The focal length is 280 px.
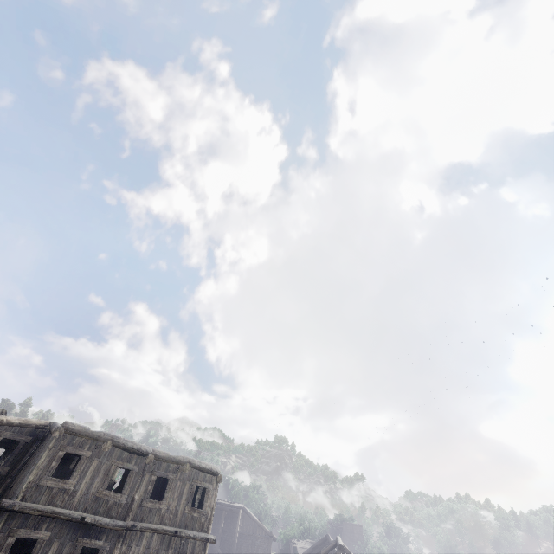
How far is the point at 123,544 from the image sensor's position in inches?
474

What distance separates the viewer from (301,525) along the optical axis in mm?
52125

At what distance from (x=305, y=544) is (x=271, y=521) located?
16.8 metres

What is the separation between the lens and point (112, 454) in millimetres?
13242

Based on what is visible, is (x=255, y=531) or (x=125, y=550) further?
(x=255, y=531)

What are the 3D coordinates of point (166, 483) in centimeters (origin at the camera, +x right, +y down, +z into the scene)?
(-570, 1067, 1431)

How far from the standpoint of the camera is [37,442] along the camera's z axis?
1309cm

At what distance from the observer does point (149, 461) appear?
1409 cm

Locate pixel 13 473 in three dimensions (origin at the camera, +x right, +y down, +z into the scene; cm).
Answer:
(-1152, 861, 1211)

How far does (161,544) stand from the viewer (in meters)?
12.9

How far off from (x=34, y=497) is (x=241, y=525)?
4201cm

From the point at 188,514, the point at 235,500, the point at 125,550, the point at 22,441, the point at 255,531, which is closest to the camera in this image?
the point at 125,550

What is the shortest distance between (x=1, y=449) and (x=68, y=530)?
36.3m

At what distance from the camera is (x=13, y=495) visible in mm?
10516

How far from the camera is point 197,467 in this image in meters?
15.6

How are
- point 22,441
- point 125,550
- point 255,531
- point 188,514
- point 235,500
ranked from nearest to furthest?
point 125,550 < point 22,441 < point 188,514 < point 255,531 < point 235,500

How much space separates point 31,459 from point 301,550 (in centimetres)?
4473

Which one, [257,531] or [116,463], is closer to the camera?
[116,463]

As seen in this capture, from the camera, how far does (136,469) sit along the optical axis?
1356 cm

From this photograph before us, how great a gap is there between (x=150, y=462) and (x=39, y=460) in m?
4.69

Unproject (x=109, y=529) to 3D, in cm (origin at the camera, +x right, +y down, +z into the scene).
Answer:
(-725, 1092, 1199)

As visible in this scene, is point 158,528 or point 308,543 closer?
point 158,528

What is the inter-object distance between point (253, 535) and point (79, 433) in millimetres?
42001
